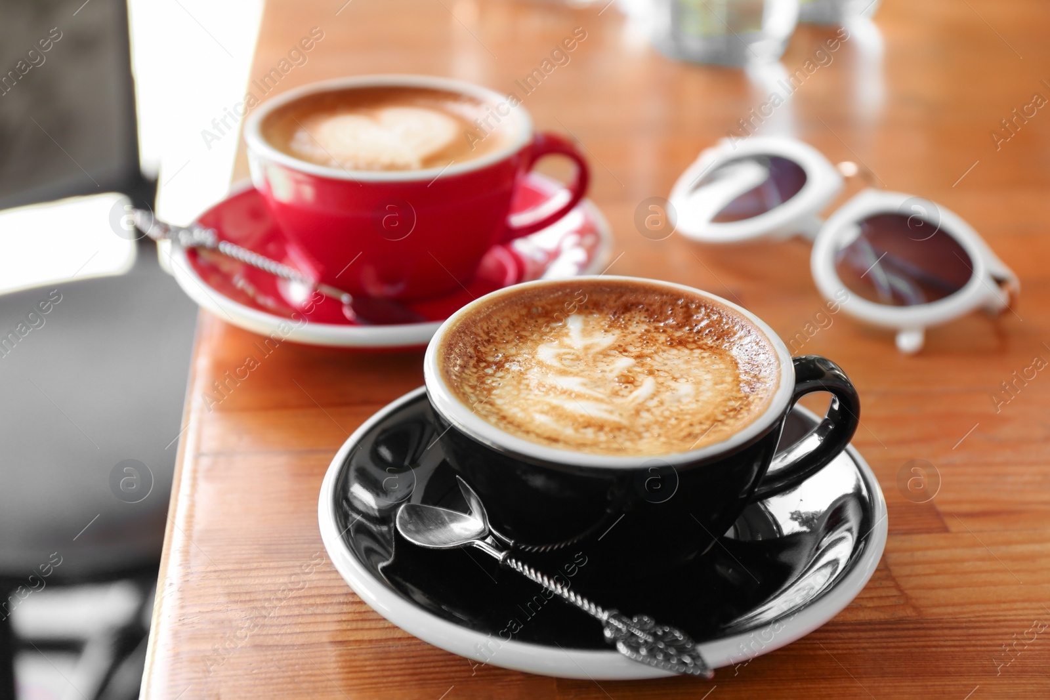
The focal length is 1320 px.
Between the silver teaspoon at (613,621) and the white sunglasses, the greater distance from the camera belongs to the white sunglasses.
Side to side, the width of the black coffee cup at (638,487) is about 9.7 cm.
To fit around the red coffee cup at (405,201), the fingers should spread 7.9 cm.
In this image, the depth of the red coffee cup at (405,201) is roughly 45.7 cm.
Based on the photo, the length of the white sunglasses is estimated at 13.7 cm.
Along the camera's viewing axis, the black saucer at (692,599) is 34.1 cm out.
